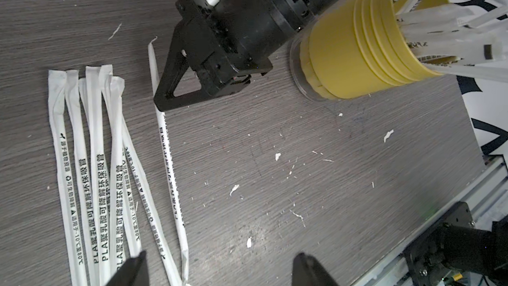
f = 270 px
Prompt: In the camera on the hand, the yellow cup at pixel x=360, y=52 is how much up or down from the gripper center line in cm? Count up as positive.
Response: +1.4

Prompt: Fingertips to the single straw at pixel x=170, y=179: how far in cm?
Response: 20.3

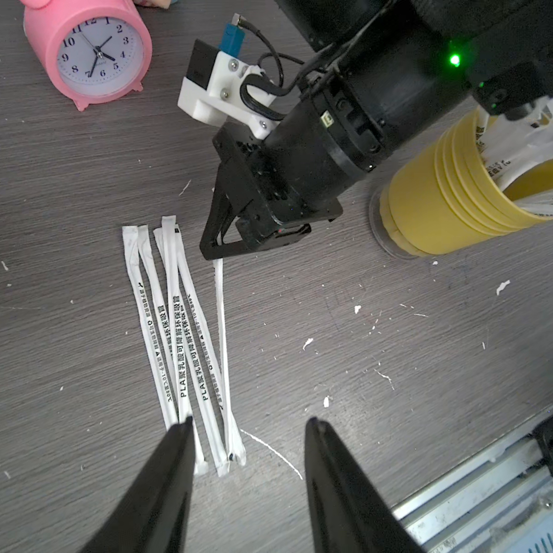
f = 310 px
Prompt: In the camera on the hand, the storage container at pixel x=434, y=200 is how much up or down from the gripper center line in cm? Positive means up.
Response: +0.4

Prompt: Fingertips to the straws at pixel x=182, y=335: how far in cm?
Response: 22.2

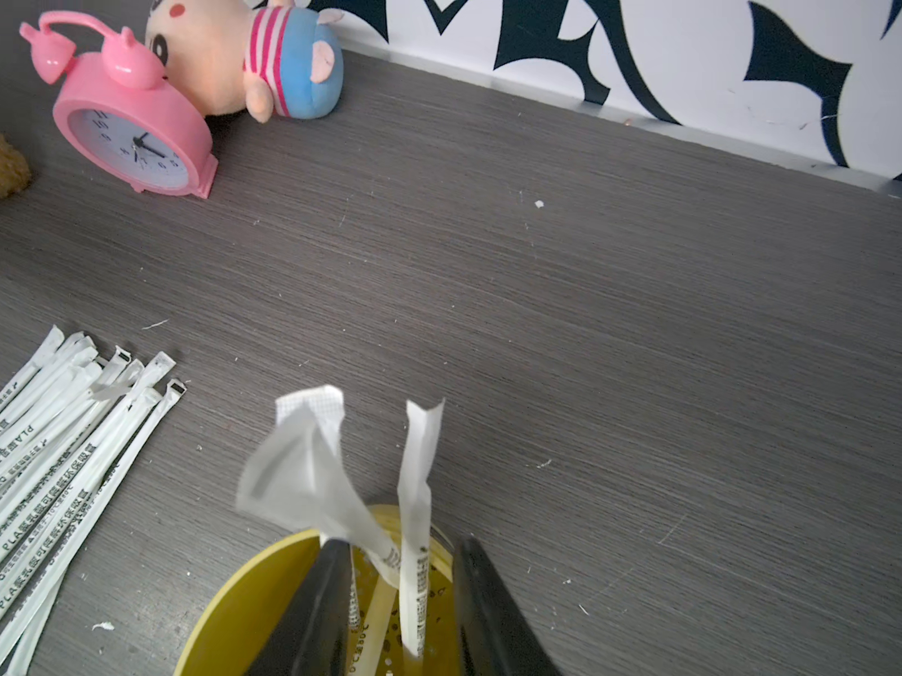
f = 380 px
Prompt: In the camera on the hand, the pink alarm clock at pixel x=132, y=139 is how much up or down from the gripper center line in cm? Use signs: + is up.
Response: +8.7

